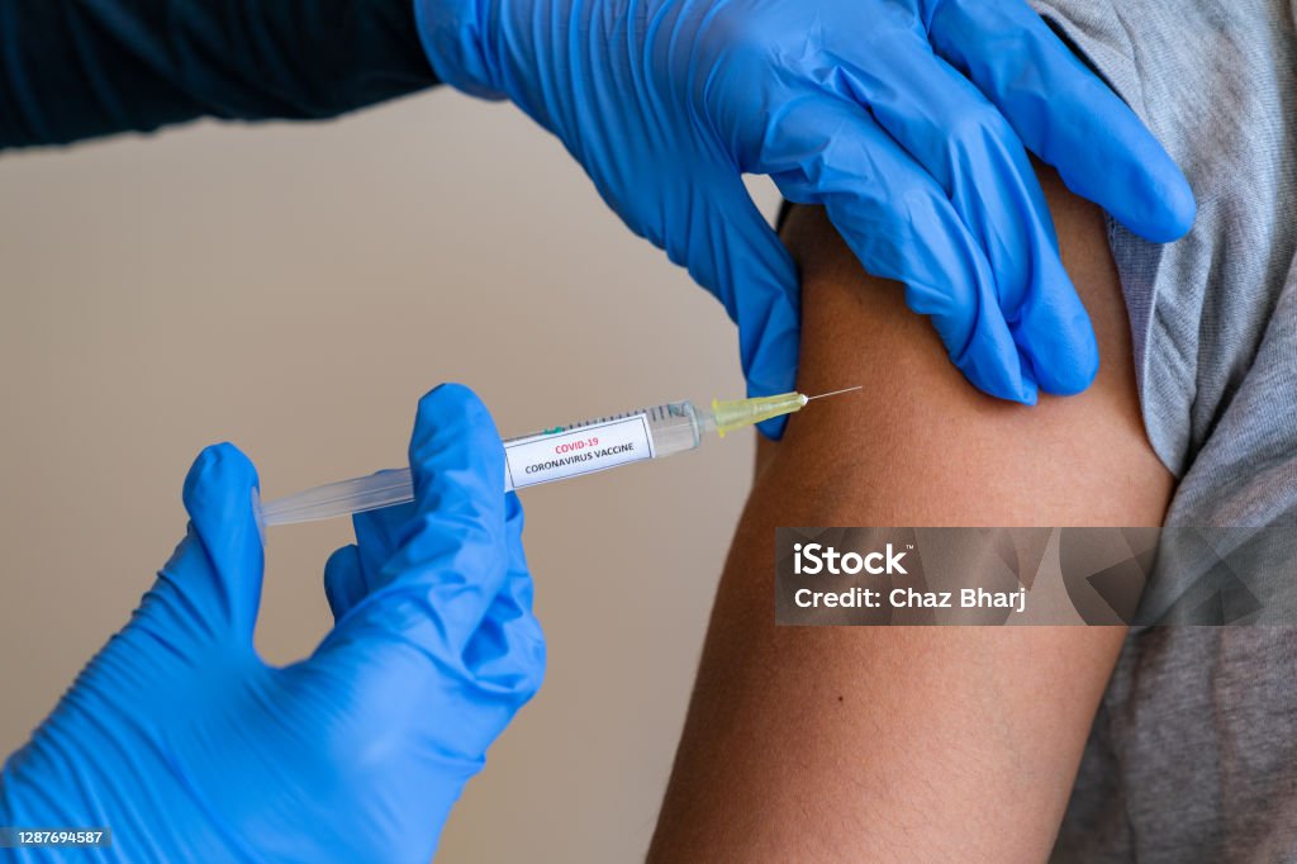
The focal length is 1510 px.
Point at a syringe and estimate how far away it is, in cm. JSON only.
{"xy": [556, 454], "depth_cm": 31.5}
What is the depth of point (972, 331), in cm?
32.0
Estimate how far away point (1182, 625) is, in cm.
32.4
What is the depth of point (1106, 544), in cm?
31.6
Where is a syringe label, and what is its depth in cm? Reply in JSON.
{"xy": [578, 450], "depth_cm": 31.5}
